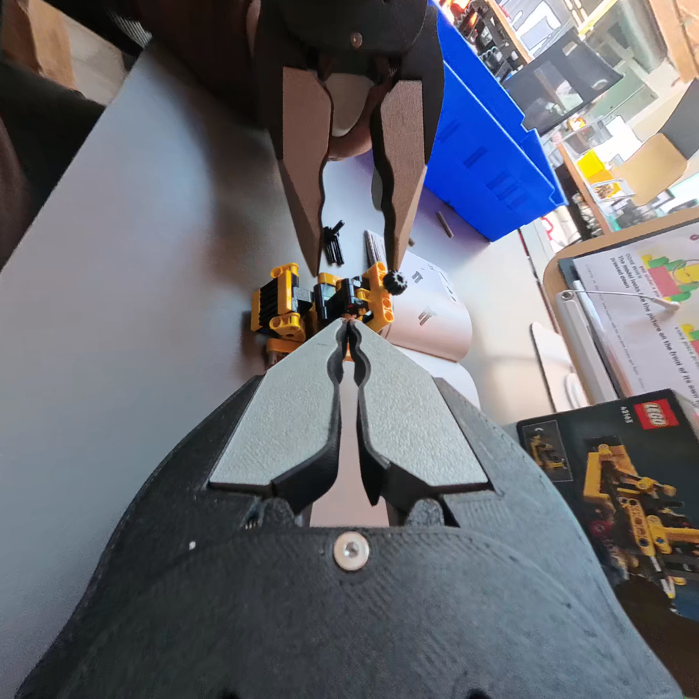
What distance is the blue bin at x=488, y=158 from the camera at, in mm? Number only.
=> 358
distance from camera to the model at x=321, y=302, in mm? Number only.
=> 164
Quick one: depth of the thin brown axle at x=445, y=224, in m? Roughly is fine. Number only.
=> 0.39
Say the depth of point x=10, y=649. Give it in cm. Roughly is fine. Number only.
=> 9
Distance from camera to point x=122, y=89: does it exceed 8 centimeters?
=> Yes
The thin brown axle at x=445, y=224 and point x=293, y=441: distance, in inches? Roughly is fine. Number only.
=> 15
